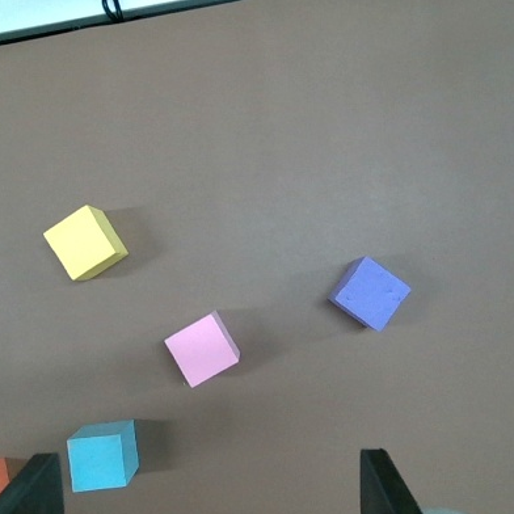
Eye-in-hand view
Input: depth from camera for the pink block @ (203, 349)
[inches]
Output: That's 21.6 in.
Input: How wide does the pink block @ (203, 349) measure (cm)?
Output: Approximately 6.4 cm.
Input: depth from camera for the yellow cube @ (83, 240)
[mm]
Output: Somewhere near 557 mm.
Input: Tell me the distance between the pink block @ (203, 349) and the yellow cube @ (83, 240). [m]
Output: About 0.178 m.
